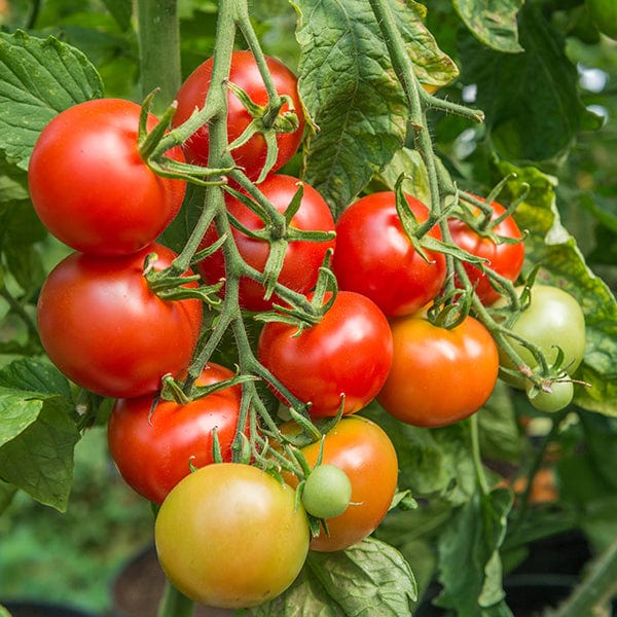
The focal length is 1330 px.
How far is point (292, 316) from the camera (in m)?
0.55
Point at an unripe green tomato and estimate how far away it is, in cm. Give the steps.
Location: (327, 492)
Opposite edges: (319, 517), (335, 465)
Span in the image = √((335 - 319)² + (517 - 465)²) = 54 px
Real span ≈ 2.1 cm
Distance from the camera = focal length × real span / span in the image = 1330 × 2.1 / 54 = 51.7 cm
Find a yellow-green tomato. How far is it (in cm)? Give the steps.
Location: (230, 537)
Opposite edges: (154, 529), (306, 543)
Span in the image = √((306 - 154)² + (543 - 529)²) = 153 px
Real span ≈ 5.9 cm
Distance from the camera = focal length × real span / span in the image = 1330 × 5.9 / 153 = 51.3 cm
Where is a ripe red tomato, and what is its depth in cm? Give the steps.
Location: (115, 324)
Opposite edges: (41, 291), (191, 355)
Span in the image = √((191 - 41)² + (355 - 291)²) = 163 px
Real span ≈ 6.6 cm
Distance from the camera = focal length × real span / span in the image = 1330 × 6.6 / 163 = 53.9 cm
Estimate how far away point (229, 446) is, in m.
0.55
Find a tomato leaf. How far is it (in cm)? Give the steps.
Location: (349, 585)
Opposite edges: (252, 612), (410, 573)
Span in the image = √((410 - 252)² + (612 - 573)²) = 163 px
Real span ≈ 7.3 cm
Distance from the camera = focal length × real span / span in the image = 1330 × 7.3 / 163 = 59.6 cm
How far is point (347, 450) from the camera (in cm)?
55.3
